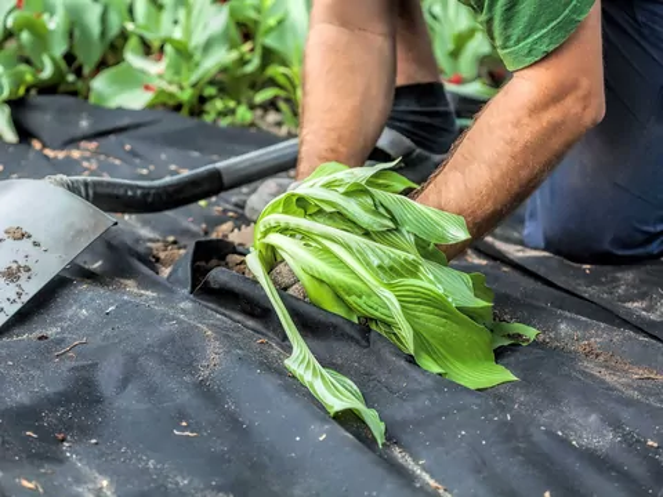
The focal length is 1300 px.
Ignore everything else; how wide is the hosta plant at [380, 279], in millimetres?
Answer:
Approximately 219 millimetres.
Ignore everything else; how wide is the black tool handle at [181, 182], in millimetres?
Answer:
Approximately 39 millimetres.
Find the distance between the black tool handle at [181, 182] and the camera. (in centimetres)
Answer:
Somewhere near 163.8 centimetres.
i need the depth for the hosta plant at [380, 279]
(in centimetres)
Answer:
Maybe 128.9 centimetres.
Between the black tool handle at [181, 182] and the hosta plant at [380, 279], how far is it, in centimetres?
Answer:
It's about 43.6 centimetres.
